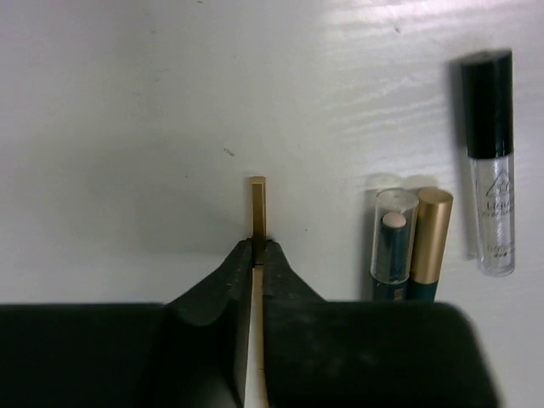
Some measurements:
I'm trying to tell which is farther from the camera, pixel (444, 242) or pixel (394, 20).
Pixel (444, 242)
Depth estimate for pixel (68, 180), please. No need to be exact.
0.14 m
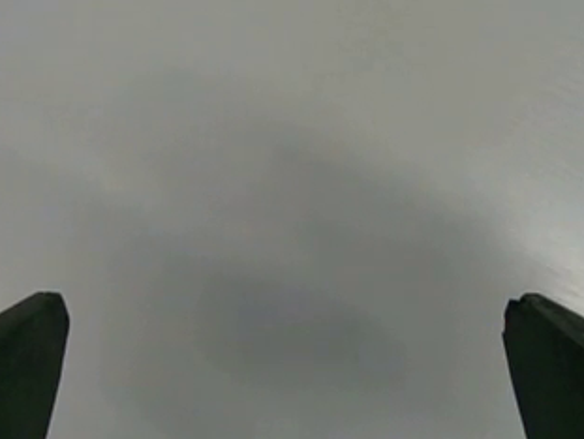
I'm trying to tell which is farther from the camera, pixel (556, 211) or pixel (100, 96).
Pixel (100, 96)
Depth estimate for pixel (299, 378), please. No need to be exact.
0.30 m
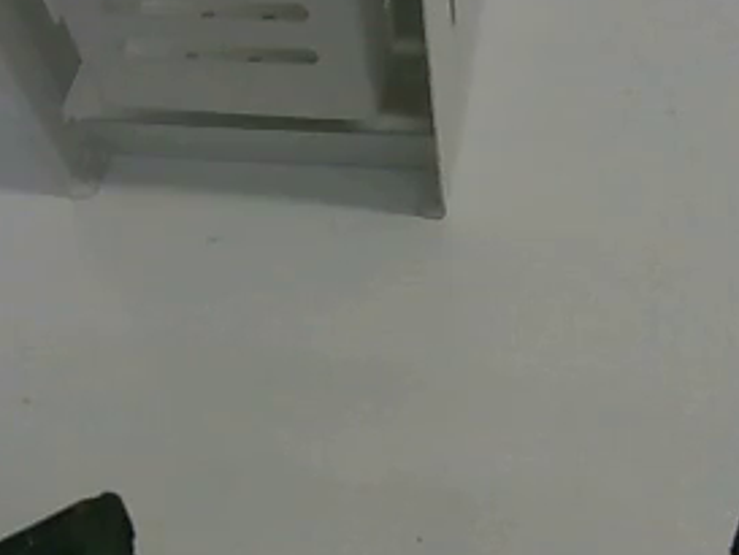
Depth estimate for pixel (583, 101), please. No need to be exact.
0.31 m
